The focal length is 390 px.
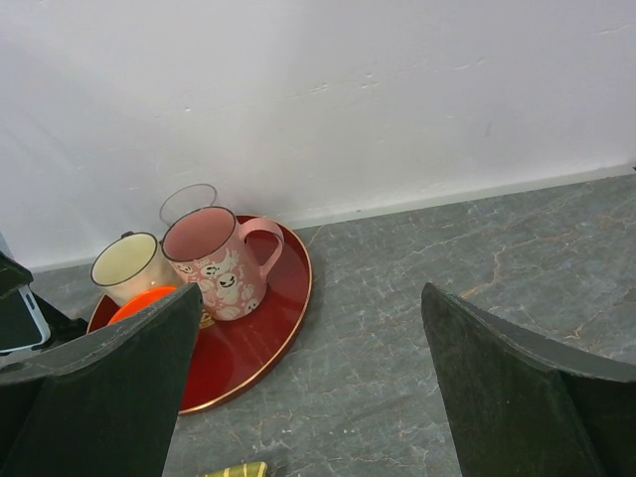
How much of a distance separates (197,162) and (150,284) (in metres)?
0.184

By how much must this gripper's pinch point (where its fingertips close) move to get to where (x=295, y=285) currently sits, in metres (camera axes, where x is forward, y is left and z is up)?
(0.340, 0.024, -0.037)

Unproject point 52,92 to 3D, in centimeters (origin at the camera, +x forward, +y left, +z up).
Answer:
(47.7, 32.8, 18.2)

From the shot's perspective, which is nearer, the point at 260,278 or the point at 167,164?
the point at 260,278

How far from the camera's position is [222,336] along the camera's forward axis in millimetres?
465

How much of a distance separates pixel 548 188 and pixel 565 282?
15.9cm

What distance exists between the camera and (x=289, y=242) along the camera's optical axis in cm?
53.9

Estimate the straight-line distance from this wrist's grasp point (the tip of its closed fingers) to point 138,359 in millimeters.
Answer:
68

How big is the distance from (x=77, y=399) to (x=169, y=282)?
444 millimetres

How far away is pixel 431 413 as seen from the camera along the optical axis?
1.161 feet

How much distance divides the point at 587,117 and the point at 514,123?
3.58 inches

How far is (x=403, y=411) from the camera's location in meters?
0.361

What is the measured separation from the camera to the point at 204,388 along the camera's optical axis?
420mm

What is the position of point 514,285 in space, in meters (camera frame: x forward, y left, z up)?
(0.426, -0.218, -0.051)

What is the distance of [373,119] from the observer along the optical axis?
1.633 feet

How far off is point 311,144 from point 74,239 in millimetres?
446

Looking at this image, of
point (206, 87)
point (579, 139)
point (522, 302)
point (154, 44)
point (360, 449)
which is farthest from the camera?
point (579, 139)

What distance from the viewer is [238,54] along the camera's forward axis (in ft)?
1.455

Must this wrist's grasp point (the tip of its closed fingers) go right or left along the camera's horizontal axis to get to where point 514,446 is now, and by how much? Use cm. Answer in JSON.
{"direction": "right", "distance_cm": 4.4}

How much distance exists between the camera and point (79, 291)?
59.9 centimetres

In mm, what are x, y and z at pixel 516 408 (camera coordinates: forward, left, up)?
(80, -42, -35)

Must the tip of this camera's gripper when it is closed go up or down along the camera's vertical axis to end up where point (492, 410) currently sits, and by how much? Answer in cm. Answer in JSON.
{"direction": "down", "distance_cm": 2.0}

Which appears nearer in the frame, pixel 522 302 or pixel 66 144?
pixel 522 302

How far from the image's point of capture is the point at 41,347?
447 mm

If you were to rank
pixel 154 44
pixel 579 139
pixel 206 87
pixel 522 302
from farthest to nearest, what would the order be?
pixel 579 139
pixel 206 87
pixel 154 44
pixel 522 302

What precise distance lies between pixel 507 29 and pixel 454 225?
0.756 ft

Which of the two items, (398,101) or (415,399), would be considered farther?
(398,101)
